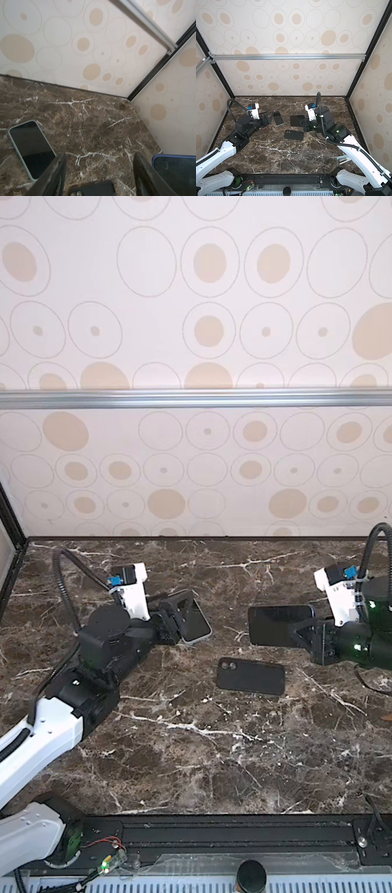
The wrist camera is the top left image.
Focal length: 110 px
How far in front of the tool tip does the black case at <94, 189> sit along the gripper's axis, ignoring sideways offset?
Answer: 4.7 inches.
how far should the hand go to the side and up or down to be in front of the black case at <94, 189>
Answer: Left: 0.4 inches / down: 11.4 inches.
